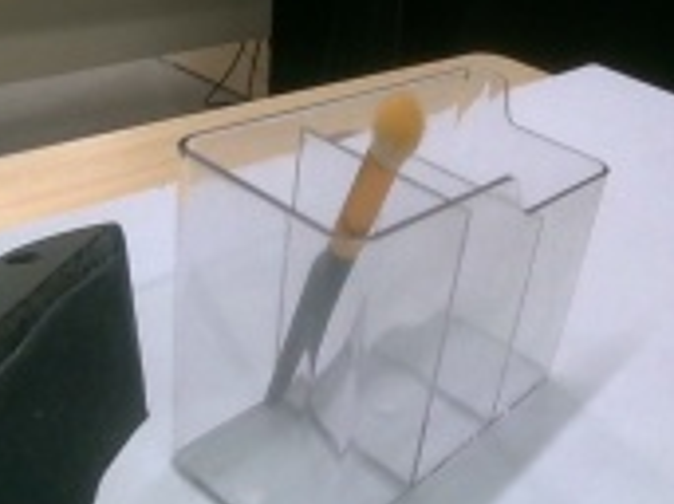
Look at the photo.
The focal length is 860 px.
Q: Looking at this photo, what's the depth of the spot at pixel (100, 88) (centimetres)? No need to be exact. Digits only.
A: 207
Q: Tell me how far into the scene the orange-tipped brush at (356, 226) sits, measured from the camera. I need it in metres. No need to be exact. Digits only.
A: 0.18
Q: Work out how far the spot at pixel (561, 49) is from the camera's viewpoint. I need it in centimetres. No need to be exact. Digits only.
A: 143
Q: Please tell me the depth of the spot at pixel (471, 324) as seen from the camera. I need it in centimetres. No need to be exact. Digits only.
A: 24
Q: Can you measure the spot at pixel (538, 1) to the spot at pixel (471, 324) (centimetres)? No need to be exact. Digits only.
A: 132
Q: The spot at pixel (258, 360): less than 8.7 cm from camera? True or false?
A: False.
